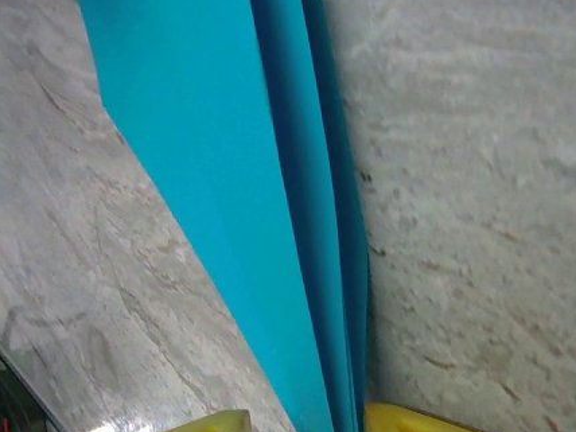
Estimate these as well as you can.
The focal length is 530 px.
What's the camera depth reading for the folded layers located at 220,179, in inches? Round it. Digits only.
4
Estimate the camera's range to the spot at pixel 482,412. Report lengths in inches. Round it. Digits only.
3
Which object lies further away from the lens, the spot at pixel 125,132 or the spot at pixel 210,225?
spot at pixel 125,132
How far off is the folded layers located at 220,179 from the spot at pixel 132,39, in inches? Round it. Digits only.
2
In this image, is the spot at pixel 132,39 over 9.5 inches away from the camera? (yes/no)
No.
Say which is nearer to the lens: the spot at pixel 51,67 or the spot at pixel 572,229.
spot at pixel 572,229
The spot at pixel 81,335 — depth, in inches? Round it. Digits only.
9
